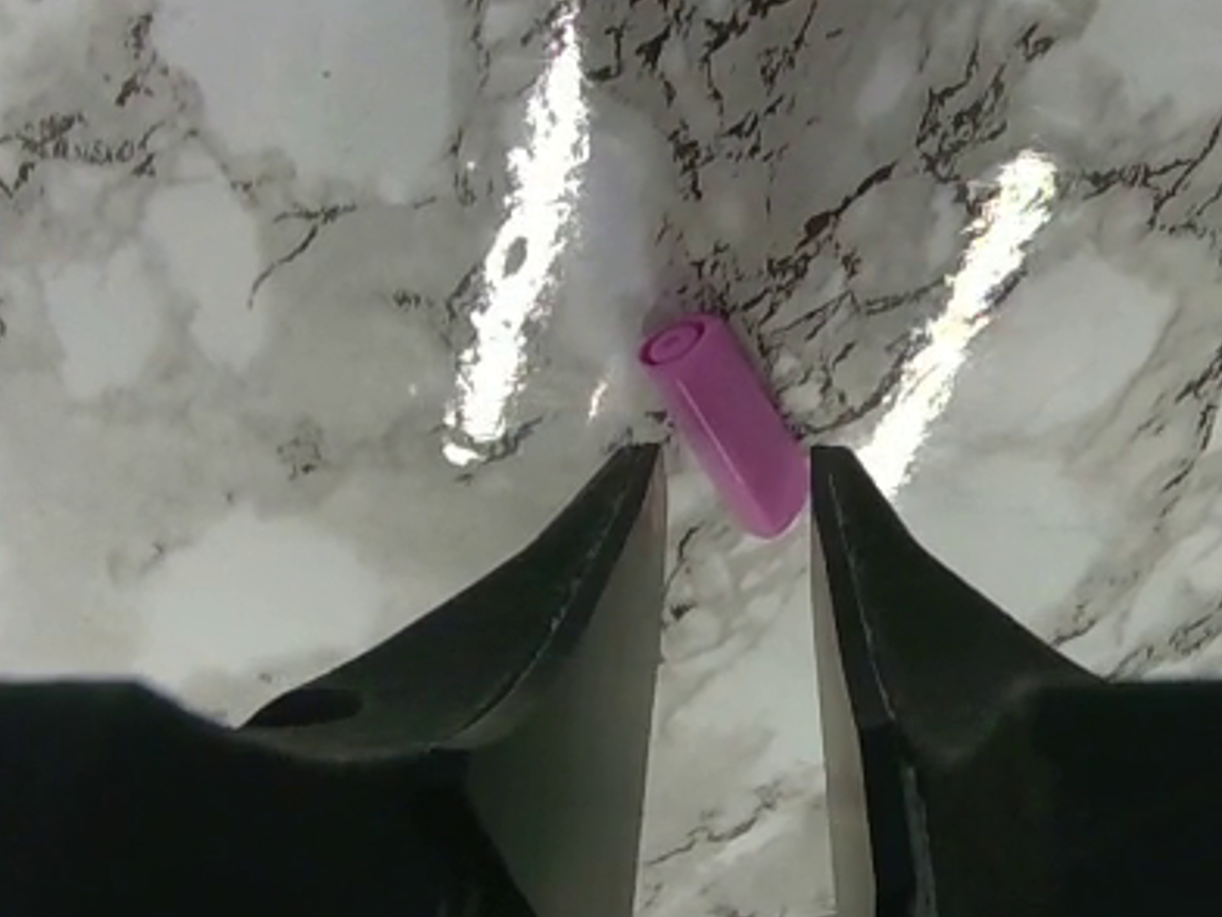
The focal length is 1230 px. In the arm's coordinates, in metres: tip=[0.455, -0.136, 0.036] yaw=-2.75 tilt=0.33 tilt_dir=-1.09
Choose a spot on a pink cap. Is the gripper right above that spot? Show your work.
Pink cap: at (709, 388)
Going straight down, the gripper lands at: (740, 421)
Error right in the picture ~ -0.003 m
Error up in the picture ~ 0.006 m
Picture right, in the arm's axes = (cos(yaw), sin(yaw)) = (cos(-2.75), sin(-2.75)) = (-0.924, -0.382)
Picture up, in the arm's axes = (-sin(yaw), cos(yaw)) = (0.382, -0.924)
Move = error right * picture right + error up * picture up = -0.003 * (-0.924, -0.382) + 0.006 * (0.382, -0.924) = (0.005, -0.004) m
Goal = tip + move = (0.455, -0.136) + (0.005, -0.004) = (0.460, -0.140) m
Distance to move = sqrt(0.005**2 + (-0.004)**2) = 0.006 m
Lined up (within 0.02 m)? 0.006 < 0.02, so yes
